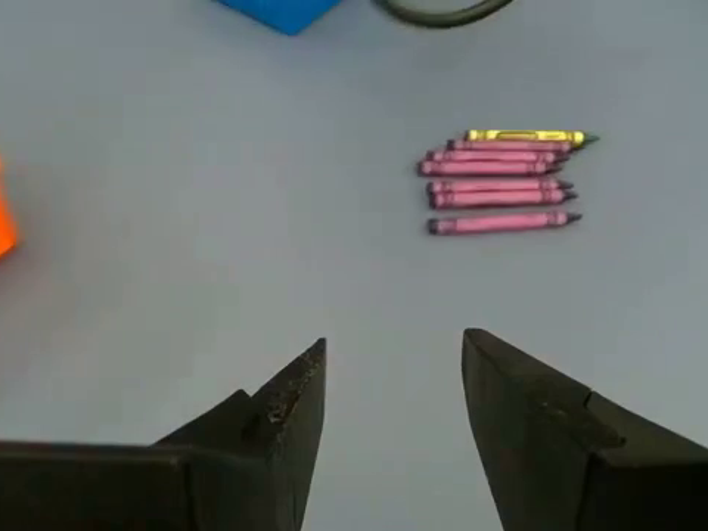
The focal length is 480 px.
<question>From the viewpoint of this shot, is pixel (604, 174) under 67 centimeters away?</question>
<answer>Yes</answer>
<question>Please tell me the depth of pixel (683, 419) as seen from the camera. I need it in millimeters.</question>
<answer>Roughly 229 millimeters</answer>
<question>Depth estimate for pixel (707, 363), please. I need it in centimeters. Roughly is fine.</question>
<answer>Roughly 25 centimeters</answer>
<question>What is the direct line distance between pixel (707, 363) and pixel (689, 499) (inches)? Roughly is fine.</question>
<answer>Roughly 10 inches</answer>
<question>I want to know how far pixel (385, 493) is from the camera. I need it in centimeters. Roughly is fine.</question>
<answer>Roughly 20 centimeters</answer>
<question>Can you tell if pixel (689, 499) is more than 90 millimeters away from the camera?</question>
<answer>No</answer>
